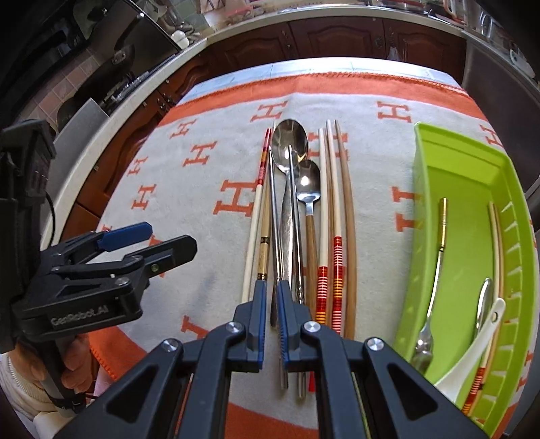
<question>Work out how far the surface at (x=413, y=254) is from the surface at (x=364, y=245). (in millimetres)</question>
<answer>About 41 millimetres</answer>
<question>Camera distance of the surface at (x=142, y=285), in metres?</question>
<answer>About 0.090 metres</answer>
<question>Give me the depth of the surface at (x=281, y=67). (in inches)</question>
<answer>About 13.3 inches</answer>
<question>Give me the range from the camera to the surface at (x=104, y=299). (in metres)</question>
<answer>About 0.065 metres</answer>
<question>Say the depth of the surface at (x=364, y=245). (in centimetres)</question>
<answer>About 14.8 centimetres</answer>
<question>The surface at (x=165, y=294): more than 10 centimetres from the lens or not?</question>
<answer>Yes</answer>
